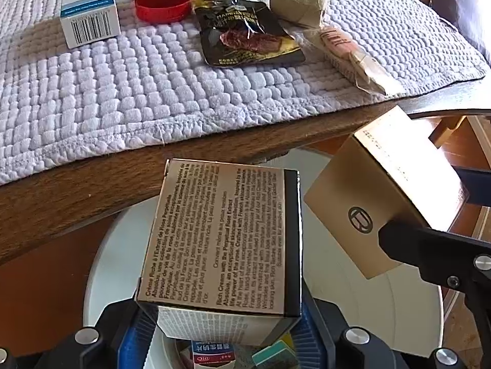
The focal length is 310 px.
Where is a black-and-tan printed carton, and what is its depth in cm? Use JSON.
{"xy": [222, 245], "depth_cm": 9.0}
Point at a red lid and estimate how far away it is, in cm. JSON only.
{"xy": [164, 5], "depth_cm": 21.4}
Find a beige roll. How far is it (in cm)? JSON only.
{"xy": [296, 5], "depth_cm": 20.1}
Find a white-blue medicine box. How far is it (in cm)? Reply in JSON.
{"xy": [90, 10], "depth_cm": 17.2}
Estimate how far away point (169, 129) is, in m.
0.157
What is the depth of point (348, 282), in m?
0.326
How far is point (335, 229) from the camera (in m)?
0.145
